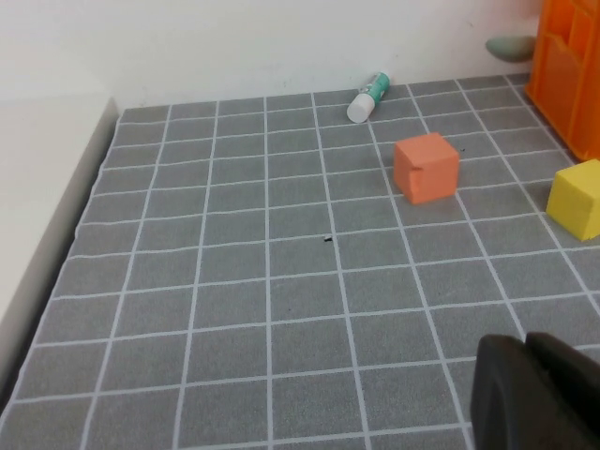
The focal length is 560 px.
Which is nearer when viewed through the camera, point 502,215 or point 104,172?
point 502,215

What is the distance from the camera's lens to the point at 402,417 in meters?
0.289

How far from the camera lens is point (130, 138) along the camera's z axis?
545 mm

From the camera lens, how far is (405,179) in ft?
1.394

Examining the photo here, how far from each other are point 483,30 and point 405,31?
0.076 meters

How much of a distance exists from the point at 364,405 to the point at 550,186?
24.2 cm

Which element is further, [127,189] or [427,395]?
[127,189]

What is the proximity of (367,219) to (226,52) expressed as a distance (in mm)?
258

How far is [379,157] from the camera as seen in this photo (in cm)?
48.2

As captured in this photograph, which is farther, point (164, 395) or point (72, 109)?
point (72, 109)

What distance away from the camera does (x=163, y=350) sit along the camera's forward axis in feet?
1.103

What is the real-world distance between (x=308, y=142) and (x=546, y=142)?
201 millimetres

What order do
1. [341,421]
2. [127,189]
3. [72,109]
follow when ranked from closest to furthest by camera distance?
[341,421], [127,189], [72,109]

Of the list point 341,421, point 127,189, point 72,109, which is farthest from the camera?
point 72,109

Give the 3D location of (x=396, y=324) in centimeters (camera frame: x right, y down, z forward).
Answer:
(5.9, 5.5, 33.6)

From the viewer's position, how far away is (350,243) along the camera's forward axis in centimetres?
39.8

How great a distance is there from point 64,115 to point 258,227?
0.271m

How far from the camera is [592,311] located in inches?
13.08

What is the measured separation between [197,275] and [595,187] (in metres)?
0.266

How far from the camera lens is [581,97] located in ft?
1.408

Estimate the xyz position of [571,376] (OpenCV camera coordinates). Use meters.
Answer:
(0.044, 0.023, 0.092)

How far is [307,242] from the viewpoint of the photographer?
0.402 metres

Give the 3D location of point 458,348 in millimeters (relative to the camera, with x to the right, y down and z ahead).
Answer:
(91, 65, 320)
